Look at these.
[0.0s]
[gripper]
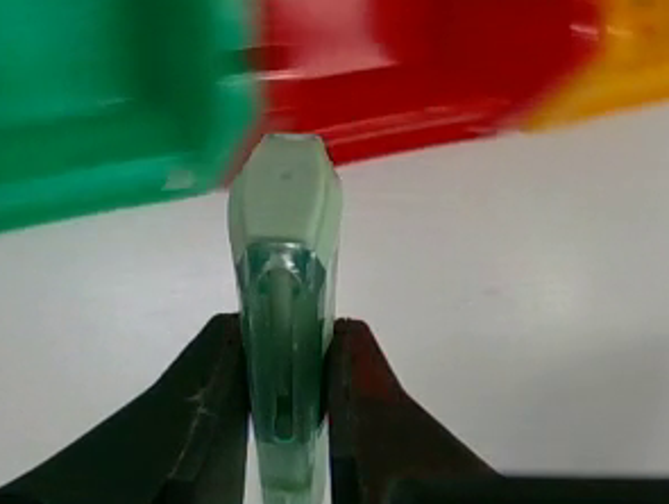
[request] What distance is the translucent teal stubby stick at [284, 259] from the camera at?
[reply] 4.4 in
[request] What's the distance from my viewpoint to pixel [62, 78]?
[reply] 11.6 in
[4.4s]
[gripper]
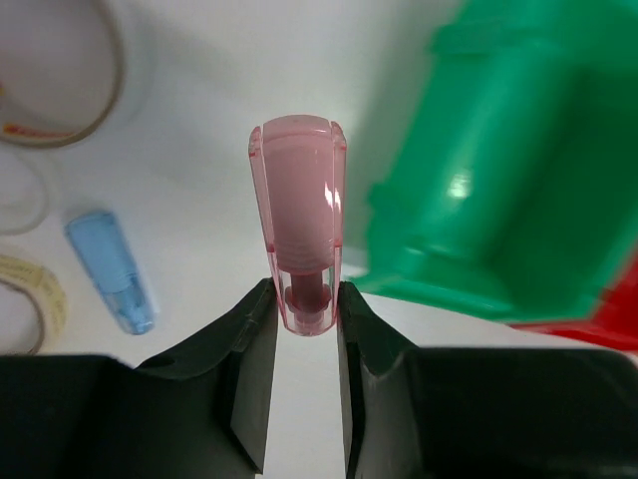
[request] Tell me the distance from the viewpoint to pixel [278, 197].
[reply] 4.3 in
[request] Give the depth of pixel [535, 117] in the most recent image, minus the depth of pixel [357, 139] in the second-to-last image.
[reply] -2.8 in
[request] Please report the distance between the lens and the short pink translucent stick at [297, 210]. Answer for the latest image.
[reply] 4.4 in
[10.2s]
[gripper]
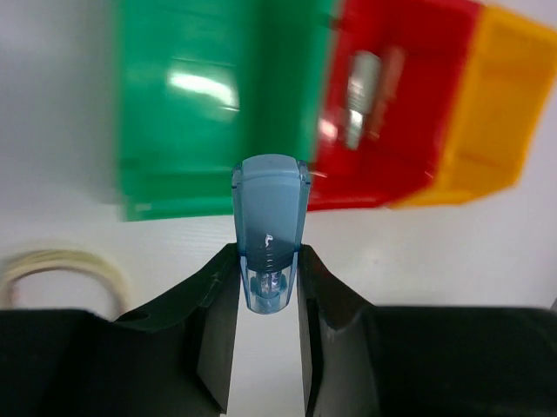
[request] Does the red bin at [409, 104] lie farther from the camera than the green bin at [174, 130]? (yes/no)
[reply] yes
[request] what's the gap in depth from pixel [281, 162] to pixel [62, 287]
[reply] 5.9 in
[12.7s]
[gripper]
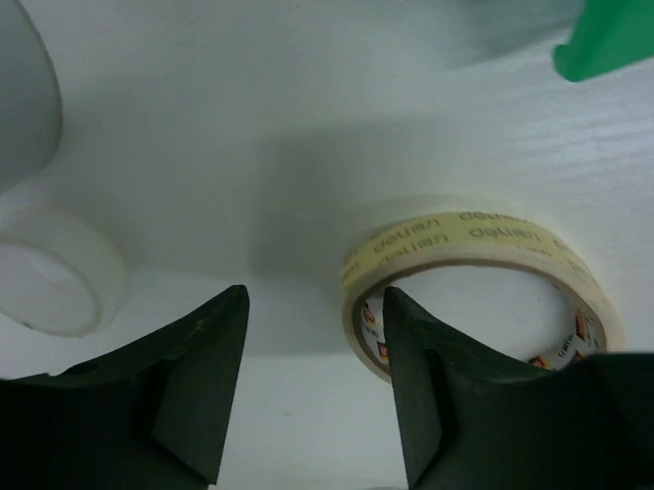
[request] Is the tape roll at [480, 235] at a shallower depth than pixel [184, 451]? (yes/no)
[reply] no
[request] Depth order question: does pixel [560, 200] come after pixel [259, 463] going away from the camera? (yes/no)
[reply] no
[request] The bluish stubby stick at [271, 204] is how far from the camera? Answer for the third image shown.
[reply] 4.6 in
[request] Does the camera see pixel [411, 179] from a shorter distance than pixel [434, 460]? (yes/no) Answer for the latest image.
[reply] no
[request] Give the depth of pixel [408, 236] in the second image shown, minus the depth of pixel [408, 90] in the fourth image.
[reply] 4.0 in
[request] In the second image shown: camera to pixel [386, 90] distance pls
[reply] 8.6 in
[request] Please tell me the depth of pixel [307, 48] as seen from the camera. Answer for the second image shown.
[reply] 8.1 in
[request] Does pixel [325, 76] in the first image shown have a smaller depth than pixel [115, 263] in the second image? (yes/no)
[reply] no
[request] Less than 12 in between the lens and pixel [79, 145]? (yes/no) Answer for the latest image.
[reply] yes
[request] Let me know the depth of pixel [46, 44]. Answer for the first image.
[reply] 11.3 in
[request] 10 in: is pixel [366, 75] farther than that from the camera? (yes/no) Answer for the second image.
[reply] no
